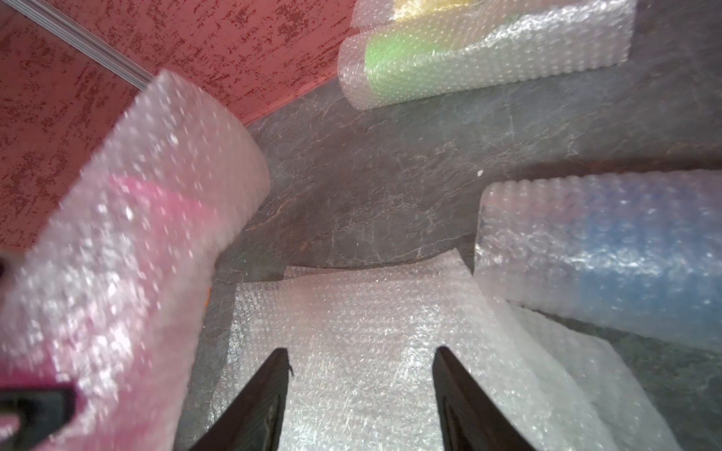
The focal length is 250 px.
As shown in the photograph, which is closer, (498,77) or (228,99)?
(498,77)

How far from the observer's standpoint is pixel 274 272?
427 millimetres

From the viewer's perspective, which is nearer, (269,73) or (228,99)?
(269,73)

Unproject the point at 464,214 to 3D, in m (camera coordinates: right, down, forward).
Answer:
(0.119, -0.007, 0.278)

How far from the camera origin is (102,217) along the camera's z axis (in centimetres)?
13.8

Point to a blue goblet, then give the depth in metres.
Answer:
(625, 254), 0.134 metres

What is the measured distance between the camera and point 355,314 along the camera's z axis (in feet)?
1.005

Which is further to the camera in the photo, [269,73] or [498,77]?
[269,73]

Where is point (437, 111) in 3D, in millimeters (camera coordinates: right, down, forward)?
(111, -141, 349)

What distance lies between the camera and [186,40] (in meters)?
0.538

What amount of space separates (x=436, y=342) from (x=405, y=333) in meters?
0.033

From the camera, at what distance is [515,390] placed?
0.668 ft

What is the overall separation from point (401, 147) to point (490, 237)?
22.5cm

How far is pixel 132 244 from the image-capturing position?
14.1 cm

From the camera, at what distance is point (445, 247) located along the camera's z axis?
277 mm

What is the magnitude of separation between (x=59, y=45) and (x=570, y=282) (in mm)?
930

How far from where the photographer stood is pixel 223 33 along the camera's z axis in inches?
20.12

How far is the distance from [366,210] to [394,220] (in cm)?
4.9
